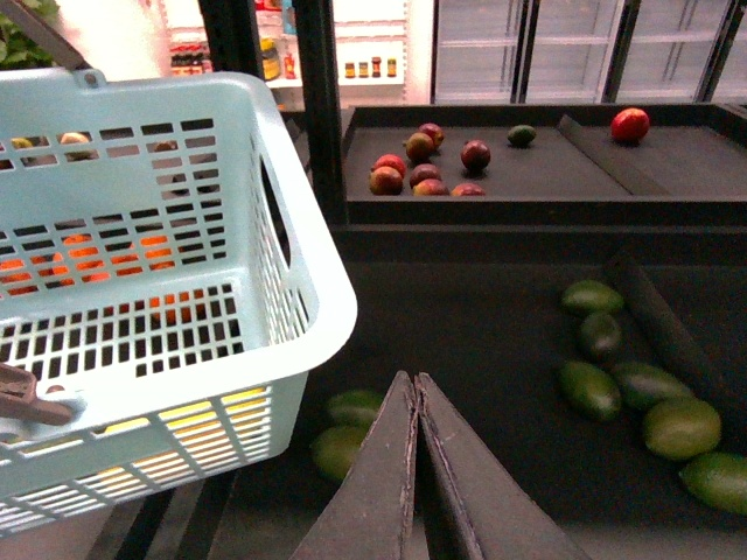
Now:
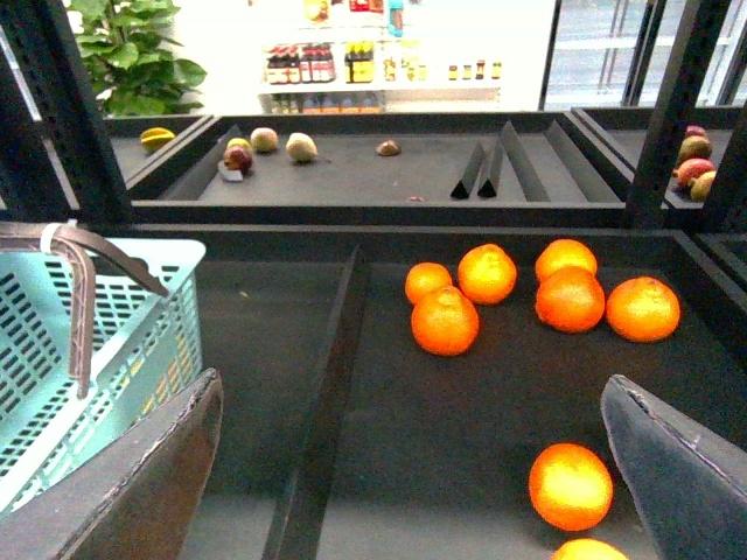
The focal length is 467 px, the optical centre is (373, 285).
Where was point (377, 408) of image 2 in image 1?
hidden
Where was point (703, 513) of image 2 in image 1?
on the gripper
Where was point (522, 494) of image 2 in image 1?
hidden
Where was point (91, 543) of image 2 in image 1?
on the gripper
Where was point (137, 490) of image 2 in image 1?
on the gripper
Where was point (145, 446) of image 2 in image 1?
on the gripper
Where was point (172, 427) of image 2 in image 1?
on the gripper
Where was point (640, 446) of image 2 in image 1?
on the gripper
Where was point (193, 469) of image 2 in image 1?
on the gripper
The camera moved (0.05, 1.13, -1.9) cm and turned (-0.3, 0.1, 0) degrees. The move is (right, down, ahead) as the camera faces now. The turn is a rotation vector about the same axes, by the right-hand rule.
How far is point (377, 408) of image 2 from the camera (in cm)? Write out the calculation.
In image 1: hidden, so can't triangulate
Depth by eye ≈ 61.2 cm
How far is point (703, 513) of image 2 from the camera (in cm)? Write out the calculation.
In image 1: it moves with the camera, so can't triangulate
Depth by eye ≈ 7.3 cm
